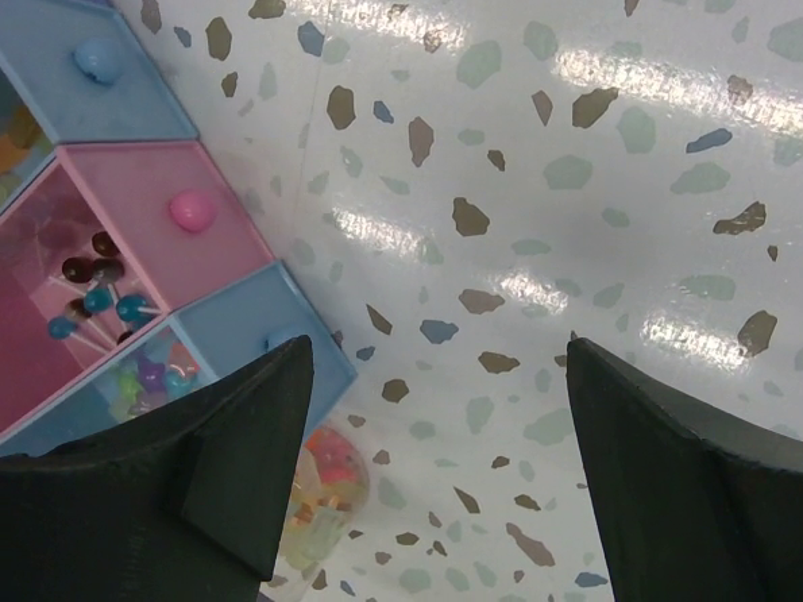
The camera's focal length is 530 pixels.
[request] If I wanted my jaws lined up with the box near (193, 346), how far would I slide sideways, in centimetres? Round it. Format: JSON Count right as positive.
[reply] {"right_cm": -9}
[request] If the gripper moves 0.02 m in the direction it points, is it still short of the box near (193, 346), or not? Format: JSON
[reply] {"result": true}
